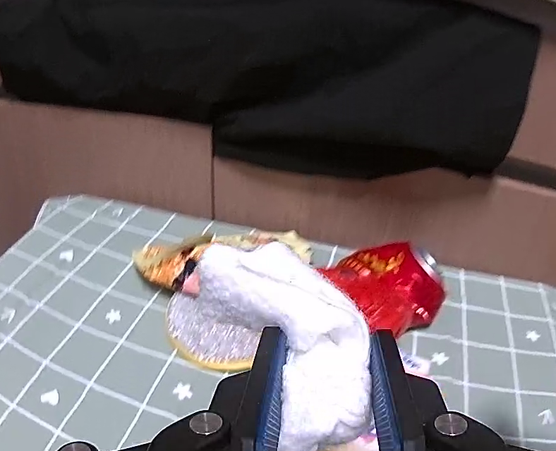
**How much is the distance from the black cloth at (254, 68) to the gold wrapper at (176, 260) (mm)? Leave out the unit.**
187

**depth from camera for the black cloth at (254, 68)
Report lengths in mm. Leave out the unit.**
385

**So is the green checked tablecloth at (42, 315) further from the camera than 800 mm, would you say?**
No

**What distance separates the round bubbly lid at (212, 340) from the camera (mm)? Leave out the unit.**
331

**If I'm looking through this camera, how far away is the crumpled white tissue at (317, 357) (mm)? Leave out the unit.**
108

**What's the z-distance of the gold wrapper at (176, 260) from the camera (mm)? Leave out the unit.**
365

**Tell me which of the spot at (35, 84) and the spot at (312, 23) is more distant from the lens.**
spot at (35, 84)

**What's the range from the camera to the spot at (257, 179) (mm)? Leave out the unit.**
475

